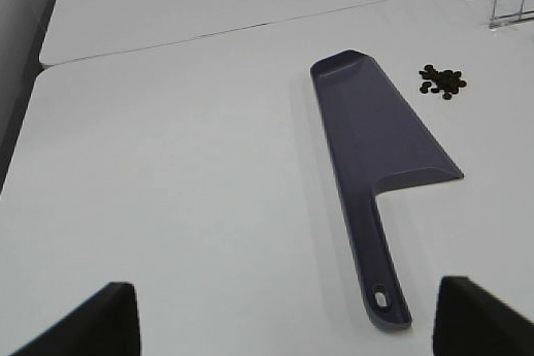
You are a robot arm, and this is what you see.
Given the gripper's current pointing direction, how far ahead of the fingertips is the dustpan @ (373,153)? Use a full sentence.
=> Along where the gripper points, the separation between its tips and the dustpan @ (373,153) is 36.3 centimeters.
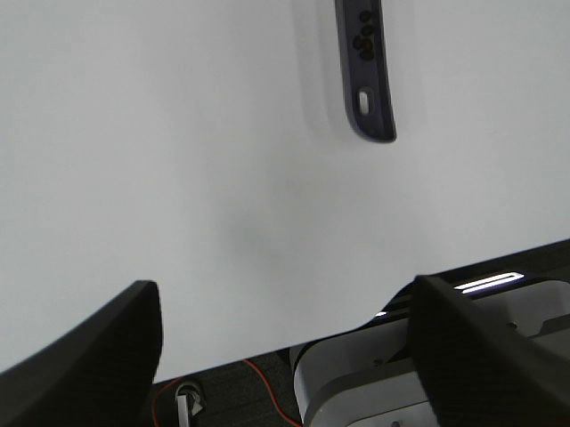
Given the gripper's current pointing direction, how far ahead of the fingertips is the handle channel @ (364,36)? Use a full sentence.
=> Along where the gripper points, the separation between its tips and the handle channel @ (364,36) is 23.0 centimeters.
